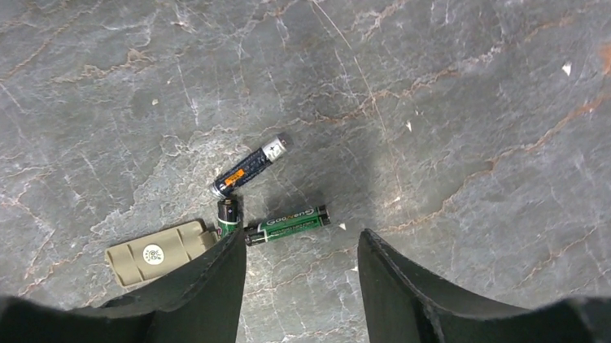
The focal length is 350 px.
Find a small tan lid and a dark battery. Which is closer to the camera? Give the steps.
Small tan lid: pixel (146, 258), depth ≈ 18.4 cm
Dark battery: pixel (239, 175), depth ≈ 16.4 cm
Comparison: 16.4 < 18.4
Closer: dark battery
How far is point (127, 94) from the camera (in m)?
0.168
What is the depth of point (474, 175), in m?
0.167
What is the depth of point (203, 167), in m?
0.174
